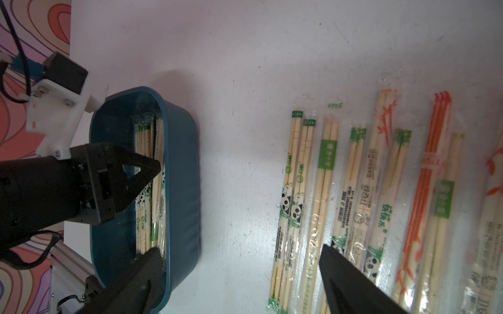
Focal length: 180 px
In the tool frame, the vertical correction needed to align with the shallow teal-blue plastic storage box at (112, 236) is 14.3 cm down.
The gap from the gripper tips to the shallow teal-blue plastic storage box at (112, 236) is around 28.8 cm.
